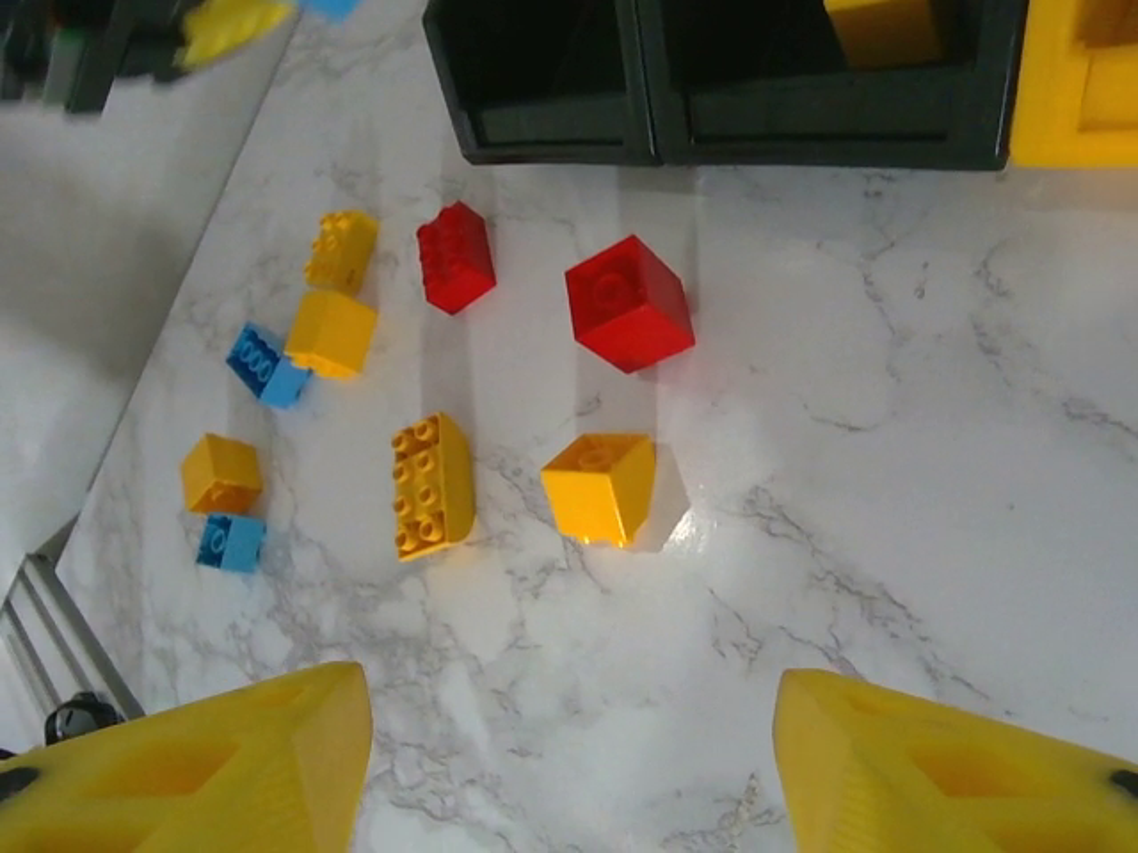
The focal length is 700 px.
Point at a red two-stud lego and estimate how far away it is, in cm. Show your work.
Pixel: (456, 258)
Opposite edges: (446, 208), (463, 306)
Apparent span = √((463 - 446)² + (306 - 208)²) = 99 px
Physical span ≈ 5.0 cm
Depth = focal length × physical span / apparent span = 700 × 5.0 / 99 = 35.4 cm
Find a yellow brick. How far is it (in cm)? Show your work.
Pixel: (598, 480)
Opposite edges: (542, 482), (652, 492)
Apparent span = √((652 - 542)² + (492 - 482)²) = 110 px
Physical span ≈ 4.1 cm
Depth = focal length × physical span / apparent span = 700 × 4.1 / 110 = 26.1 cm
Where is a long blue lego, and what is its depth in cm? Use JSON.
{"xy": [258, 359], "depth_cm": 43.0}
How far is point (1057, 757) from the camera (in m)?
0.066
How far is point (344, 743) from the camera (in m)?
0.084
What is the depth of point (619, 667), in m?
0.256
